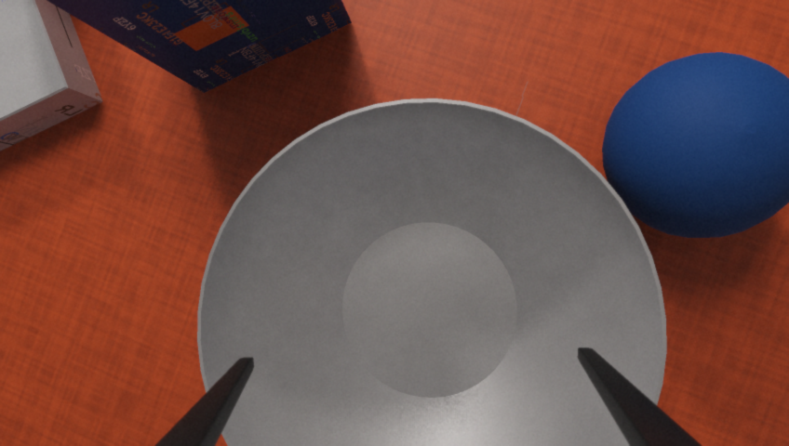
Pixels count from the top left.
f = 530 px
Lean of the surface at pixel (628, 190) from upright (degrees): 13°
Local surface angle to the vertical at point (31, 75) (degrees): 90°
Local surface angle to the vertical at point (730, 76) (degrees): 55°
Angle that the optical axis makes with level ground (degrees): 83°
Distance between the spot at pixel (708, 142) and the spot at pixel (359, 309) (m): 0.158 metres
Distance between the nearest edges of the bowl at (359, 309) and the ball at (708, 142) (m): 0.012 metres
